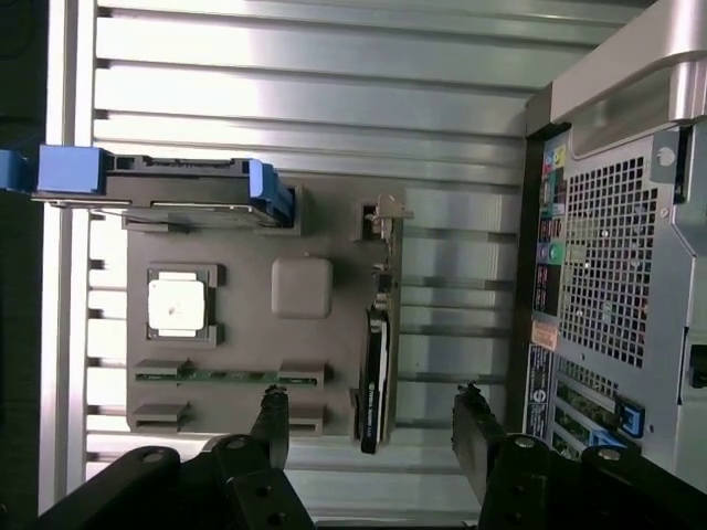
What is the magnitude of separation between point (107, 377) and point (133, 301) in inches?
2.72

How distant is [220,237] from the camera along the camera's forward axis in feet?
1.13

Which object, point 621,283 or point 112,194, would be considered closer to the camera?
point 112,194

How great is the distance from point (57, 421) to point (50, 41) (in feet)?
1.01

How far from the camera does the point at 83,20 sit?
0.34m

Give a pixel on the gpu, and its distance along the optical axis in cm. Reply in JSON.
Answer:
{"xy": [373, 370], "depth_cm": 27.8}

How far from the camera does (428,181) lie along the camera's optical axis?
1.158 feet

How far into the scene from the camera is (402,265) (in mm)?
357

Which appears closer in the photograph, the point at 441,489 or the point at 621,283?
the point at 621,283

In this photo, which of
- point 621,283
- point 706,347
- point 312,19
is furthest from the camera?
point 312,19

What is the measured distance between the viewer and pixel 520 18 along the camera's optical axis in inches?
13.66

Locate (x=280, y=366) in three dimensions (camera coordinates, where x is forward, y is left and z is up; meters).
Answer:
(0.350, 0.058, -0.077)

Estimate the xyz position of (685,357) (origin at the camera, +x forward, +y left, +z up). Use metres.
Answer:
(0.194, -0.150, -0.039)

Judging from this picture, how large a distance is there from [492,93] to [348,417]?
28.8 centimetres

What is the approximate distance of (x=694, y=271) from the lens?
0.627ft

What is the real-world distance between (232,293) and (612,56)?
0.29 meters

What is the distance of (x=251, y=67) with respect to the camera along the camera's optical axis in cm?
34.5

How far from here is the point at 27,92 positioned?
1165 mm
